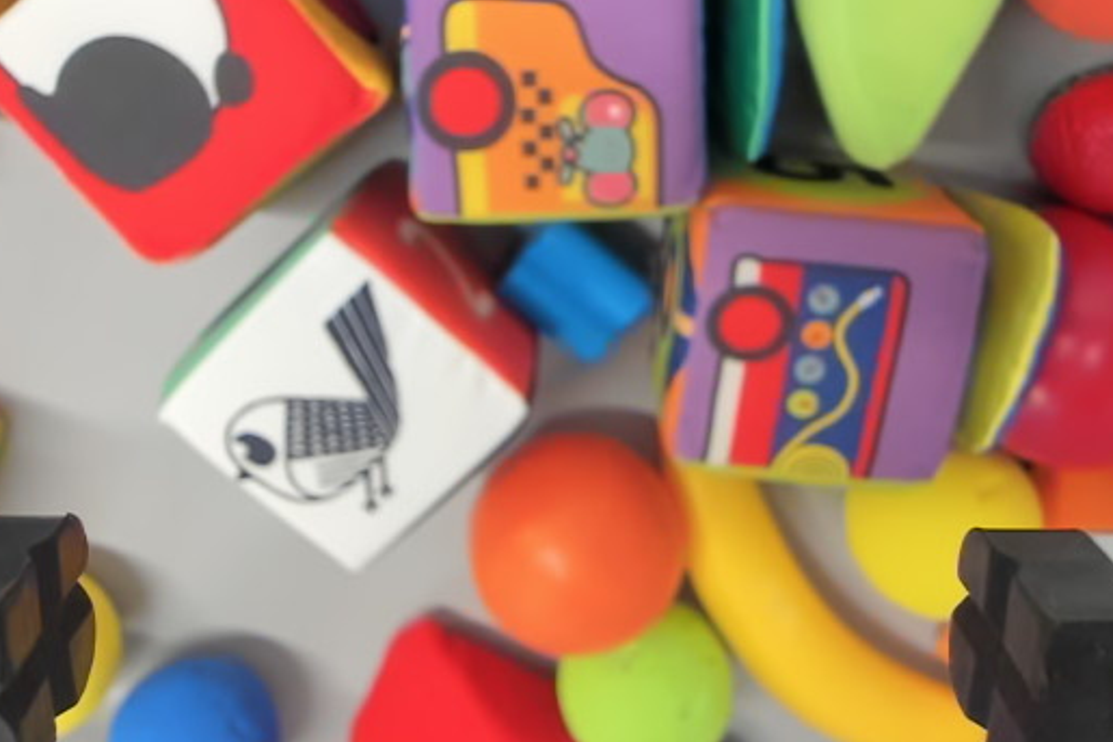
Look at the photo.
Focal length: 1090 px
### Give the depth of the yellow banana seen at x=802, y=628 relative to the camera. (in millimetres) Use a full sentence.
Along the camera's viewing axis, the yellow banana seen at x=802, y=628 is 379 mm out.

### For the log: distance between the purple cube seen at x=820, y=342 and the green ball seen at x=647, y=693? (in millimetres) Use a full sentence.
The distance from the purple cube seen at x=820, y=342 to the green ball seen at x=647, y=693 is 145 mm.

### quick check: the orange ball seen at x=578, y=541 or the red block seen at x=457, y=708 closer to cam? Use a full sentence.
For the orange ball seen at x=578, y=541 versus the red block seen at x=457, y=708, closer to the camera is the orange ball.

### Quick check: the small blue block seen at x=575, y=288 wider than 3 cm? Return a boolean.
True

